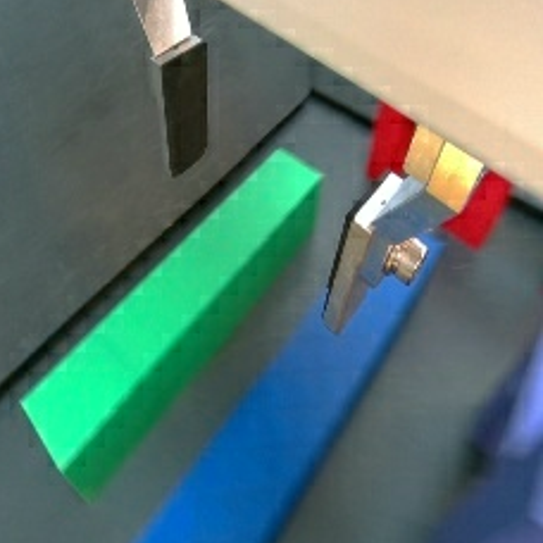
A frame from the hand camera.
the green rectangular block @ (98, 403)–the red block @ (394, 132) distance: 0.24m
